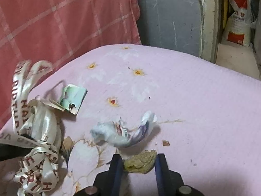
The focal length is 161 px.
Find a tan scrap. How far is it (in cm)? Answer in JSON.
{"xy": [140, 161], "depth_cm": 11.8}
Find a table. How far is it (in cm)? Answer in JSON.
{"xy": [231, 116], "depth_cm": 12.8}
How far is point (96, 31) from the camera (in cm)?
33.9
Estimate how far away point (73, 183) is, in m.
0.11
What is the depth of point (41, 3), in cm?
19.3
